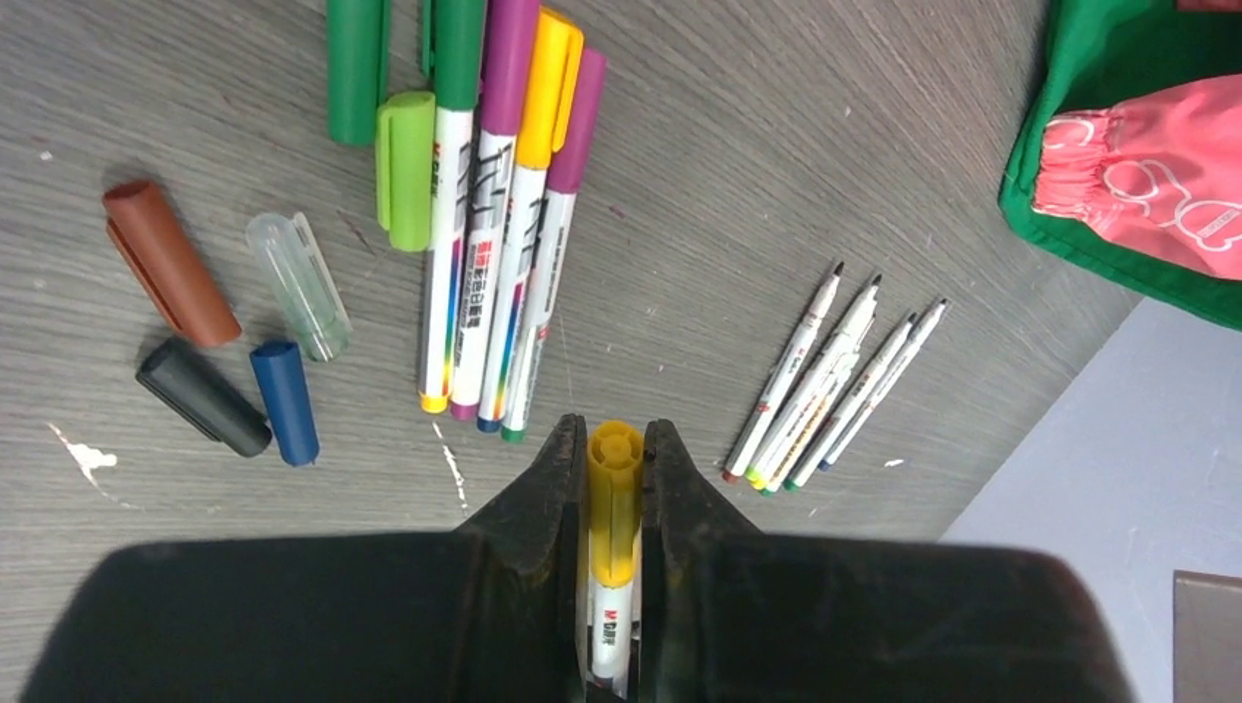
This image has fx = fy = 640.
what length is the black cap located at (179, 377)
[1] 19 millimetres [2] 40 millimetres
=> 2
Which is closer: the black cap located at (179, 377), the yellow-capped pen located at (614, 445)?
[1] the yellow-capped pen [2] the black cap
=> 1
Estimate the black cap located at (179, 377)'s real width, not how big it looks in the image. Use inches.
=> 0.6 inches.
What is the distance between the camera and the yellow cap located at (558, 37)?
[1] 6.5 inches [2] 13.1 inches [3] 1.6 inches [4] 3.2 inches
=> 1
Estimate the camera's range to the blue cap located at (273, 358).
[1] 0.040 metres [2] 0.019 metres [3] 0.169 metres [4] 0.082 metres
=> 3
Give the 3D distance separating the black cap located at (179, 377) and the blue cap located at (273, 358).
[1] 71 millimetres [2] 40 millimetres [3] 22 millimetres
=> 3
